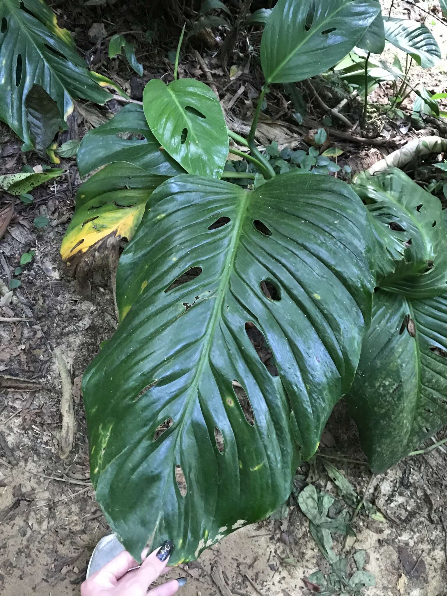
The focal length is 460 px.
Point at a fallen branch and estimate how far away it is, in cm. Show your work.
Position in the image: (65, 407)
Edges: (59, 346), (67, 456)
Size in pixels = √((67 − 59)² + (456 − 346)²) = 110 px
Physical size ≈ 18.7 cm
Depth = focal length × physical size ÷ size in pixels = 460 × 18.7 ÷ 110 = 78.2 cm
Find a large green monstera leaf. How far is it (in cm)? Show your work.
Position in the image: (217, 361)
Edges: (136, 555), (300, 176)
Size in pixels = √((300 − 136)² + (555 − 176)²) = 413 px
Physical size ≈ 49.9 cm
Depth = focal length × physical size ÷ size in pixels = 460 × 49.9 ÷ 413 = 55.6 cm
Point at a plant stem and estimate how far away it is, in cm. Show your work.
Position in the image: (252, 138)
Edges: (264, 85), (267, 177)
Size in pixels = √((267 − 264)² + (177 − 85)²) = 92 px
Physical size ≈ 17.0 cm
Depth = focal length × physical size ÷ size in pixels = 460 × 17.0 ÷ 92 = 85.0 cm
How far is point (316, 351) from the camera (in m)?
0.561
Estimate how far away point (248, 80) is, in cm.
112.8
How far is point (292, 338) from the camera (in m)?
0.563
